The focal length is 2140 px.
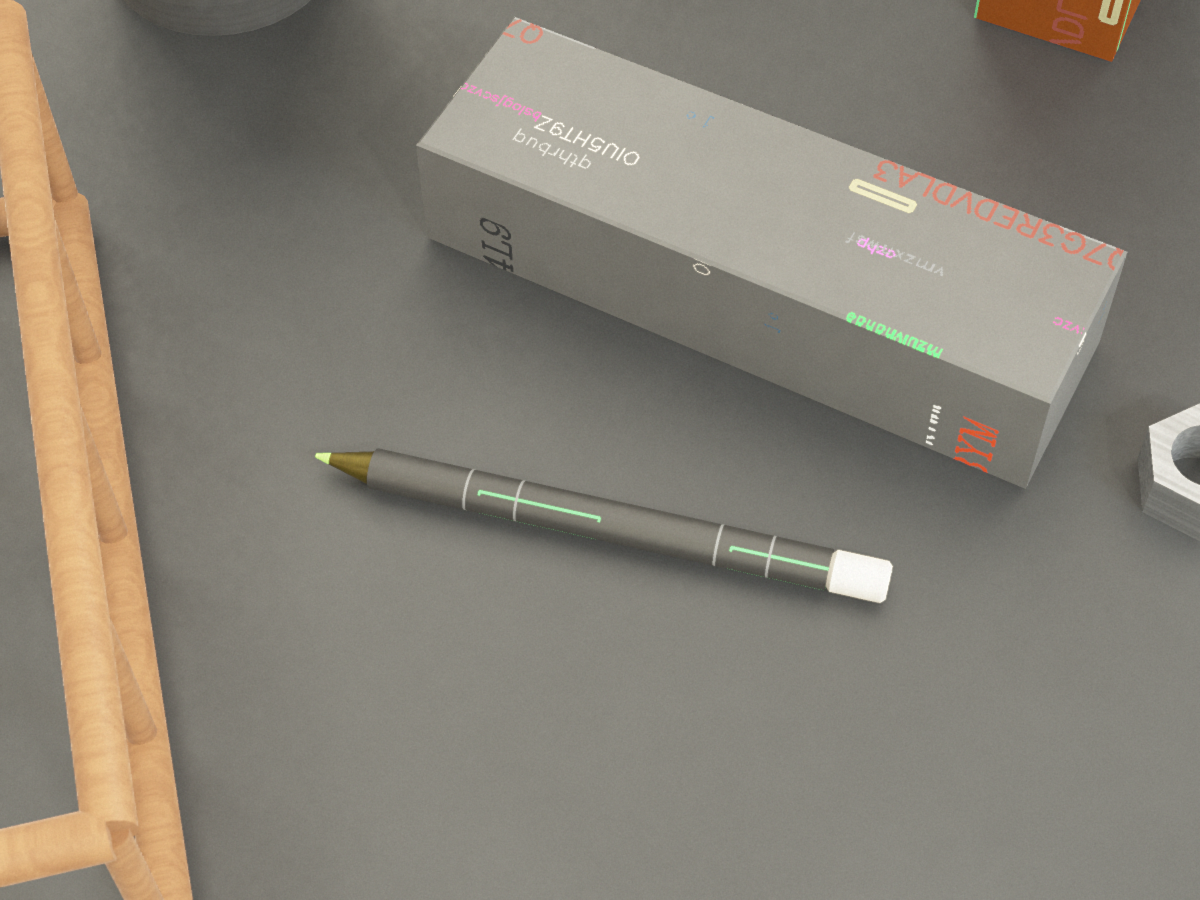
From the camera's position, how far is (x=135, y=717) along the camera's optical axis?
1.442 ft

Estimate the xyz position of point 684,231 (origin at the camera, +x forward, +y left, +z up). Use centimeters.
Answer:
(49.2, -1.9, 5.0)

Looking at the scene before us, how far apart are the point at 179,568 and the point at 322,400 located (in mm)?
55

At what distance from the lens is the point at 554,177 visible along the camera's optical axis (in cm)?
50.1

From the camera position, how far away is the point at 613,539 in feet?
1.585

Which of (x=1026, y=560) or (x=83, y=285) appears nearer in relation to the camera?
(x=1026, y=560)

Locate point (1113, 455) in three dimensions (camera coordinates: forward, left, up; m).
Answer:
(0.500, -0.120, -0.001)

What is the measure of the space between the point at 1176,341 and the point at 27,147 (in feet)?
0.891

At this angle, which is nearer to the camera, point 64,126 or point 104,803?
point 104,803

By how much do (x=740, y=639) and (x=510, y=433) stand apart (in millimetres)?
76

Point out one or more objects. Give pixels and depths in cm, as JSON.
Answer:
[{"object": "pen", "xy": [618, 522], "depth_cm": 48.1}]

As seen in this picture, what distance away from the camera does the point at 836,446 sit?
502mm

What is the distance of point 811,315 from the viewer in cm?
48.3

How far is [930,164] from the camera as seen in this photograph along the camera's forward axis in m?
0.550

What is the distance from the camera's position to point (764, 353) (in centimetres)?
50.4

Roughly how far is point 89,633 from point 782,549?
0.160 meters

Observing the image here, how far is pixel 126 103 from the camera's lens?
0.564 meters
